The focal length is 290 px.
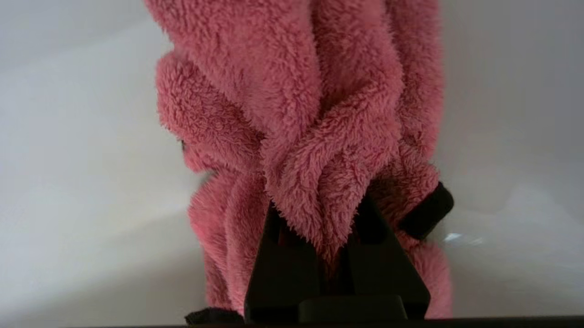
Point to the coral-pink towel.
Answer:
(301, 99)

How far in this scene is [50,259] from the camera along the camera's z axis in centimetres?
18.0

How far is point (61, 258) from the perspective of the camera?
0.179 m

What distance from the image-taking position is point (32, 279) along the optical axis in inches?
7.21

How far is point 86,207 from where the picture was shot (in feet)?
0.553

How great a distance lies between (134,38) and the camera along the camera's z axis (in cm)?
14.4
